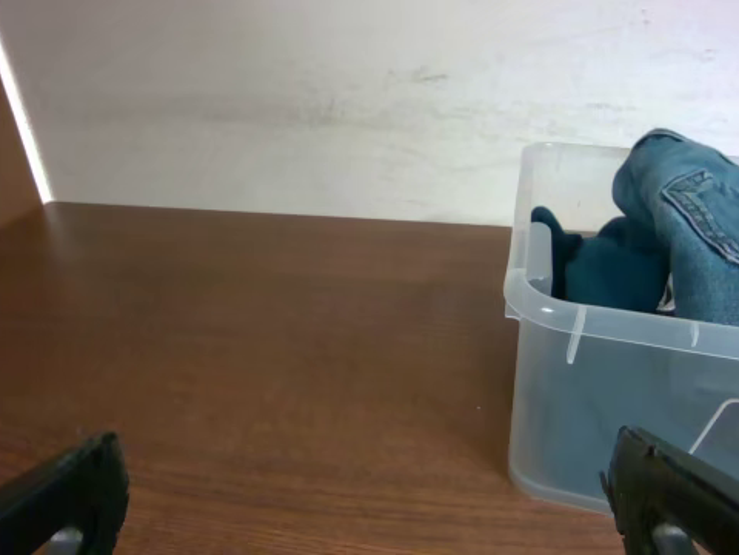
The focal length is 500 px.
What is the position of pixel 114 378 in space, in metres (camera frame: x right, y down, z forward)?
(-0.193, 0.076, 0.378)

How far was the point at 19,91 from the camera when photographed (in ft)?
2.083

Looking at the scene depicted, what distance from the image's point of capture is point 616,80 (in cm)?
52.0

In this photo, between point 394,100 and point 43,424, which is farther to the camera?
point 394,100

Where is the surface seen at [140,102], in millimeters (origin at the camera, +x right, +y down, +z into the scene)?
(-282, -216, 617)

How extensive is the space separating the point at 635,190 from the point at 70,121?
660 mm

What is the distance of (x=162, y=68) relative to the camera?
23.31 inches

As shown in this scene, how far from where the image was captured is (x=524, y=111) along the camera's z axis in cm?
54.9

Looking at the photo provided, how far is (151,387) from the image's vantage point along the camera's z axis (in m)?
0.369

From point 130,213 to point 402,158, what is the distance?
36.5 cm

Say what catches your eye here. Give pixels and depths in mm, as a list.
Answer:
- container (602, 384): 220 mm
- pale wall (339, 93): 572 mm

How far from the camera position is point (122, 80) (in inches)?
23.91

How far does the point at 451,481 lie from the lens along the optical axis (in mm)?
294

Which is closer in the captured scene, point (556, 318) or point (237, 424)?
point (556, 318)

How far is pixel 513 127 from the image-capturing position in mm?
559

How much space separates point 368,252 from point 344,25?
0.804 ft

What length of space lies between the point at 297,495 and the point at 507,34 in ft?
1.569

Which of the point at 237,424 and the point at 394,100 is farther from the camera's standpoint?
the point at 394,100
